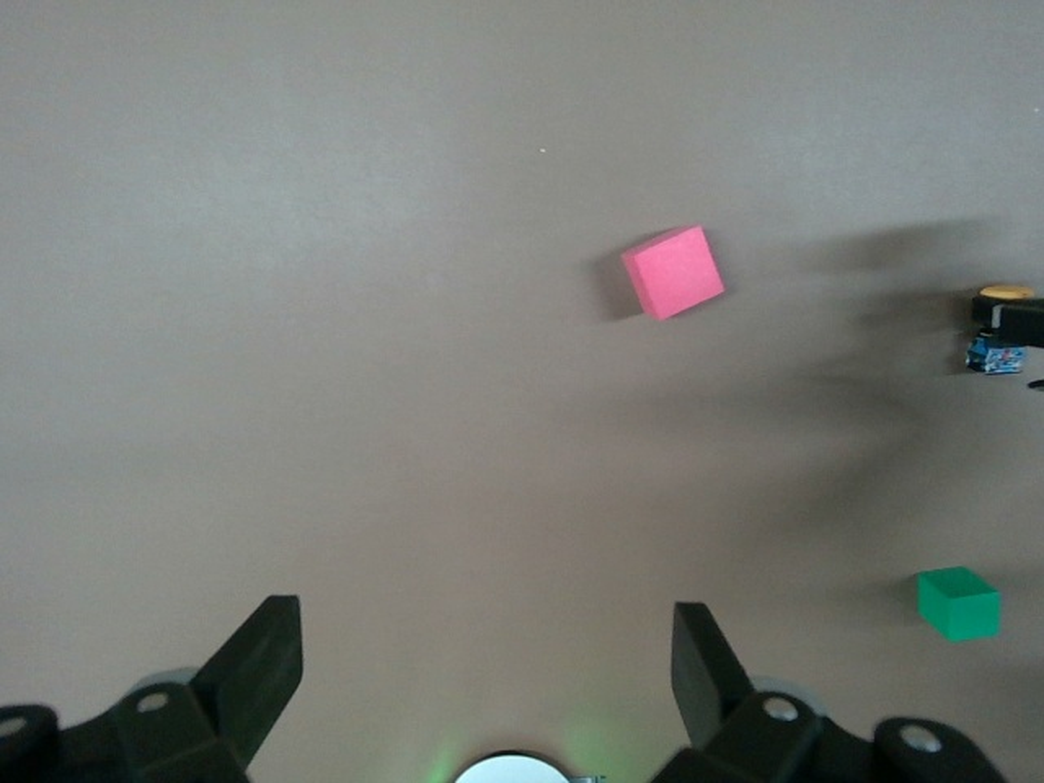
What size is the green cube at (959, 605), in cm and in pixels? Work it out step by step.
True span ≈ 7.3 cm
Endpoints: (959, 566), (959, 640)
Apparent span = 640 - 566 = 74 px
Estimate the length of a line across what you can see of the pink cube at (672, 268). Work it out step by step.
True span ≈ 6.3 cm
Endpoints: (659, 235), (688, 306)
Apparent span = √((688 - 659)² + (306 - 235)²) = 77 px
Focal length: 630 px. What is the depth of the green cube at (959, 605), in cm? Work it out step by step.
Depth = focal length · true span / apparent span = 630 · 7.3 / 74 = 62.1 cm
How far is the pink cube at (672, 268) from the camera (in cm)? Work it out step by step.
Depth = focal length · true span / apparent span = 630 · 6.3 / 77 = 51.5 cm
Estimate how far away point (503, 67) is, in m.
0.54
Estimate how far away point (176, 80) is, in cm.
53.3
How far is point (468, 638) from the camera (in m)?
0.67
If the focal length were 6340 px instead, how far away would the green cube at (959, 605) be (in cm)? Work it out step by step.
Depth = focal length · true span / apparent span = 6340 · 7.3 / 74 = 625.4 cm
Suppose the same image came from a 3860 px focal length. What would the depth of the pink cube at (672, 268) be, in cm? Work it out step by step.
Depth = focal length · true span / apparent span = 3860 · 6.3 / 77 = 315.8 cm
